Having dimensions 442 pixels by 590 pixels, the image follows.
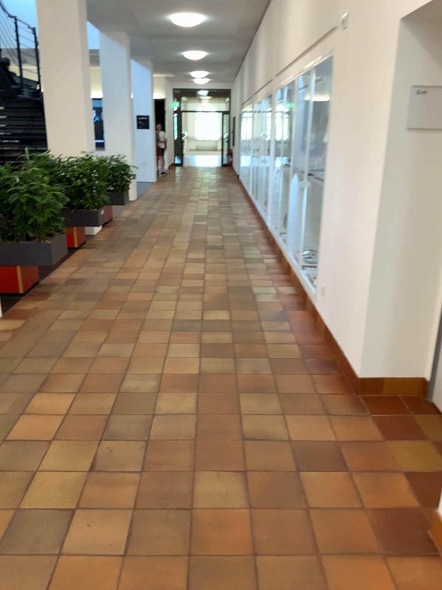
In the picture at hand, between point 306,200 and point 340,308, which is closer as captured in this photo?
point 340,308

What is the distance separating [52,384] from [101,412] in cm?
48

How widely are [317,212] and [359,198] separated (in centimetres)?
153

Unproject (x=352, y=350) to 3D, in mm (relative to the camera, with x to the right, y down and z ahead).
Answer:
(848, 396, 3139)

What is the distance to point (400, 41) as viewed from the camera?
2.55 metres

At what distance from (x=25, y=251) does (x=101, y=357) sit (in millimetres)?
1827

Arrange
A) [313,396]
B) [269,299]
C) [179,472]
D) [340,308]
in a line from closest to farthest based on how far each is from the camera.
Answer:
[179,472], [313,396], [340,308], [269,299]

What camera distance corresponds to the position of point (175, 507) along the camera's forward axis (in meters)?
2.14

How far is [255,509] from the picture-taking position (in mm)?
2133

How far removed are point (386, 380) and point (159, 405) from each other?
1.46m

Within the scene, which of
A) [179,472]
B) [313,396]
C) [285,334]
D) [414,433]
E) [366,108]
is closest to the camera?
[179,472]

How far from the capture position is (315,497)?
86.7 inches

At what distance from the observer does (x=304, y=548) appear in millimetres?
1924

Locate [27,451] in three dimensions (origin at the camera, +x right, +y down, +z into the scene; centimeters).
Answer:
(-97, 83, 248)

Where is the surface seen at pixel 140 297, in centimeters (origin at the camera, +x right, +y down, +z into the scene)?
(-78, 9, 477)

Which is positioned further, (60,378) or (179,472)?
(60,378)

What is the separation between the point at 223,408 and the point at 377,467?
3.04 ft

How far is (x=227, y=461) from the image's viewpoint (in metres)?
2.44

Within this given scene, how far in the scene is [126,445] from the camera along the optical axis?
8.36 feet

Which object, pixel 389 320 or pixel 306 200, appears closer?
pixel 389 320

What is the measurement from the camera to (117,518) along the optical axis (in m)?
2.07

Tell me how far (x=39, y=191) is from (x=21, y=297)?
104 cm

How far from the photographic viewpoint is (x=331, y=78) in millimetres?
3594
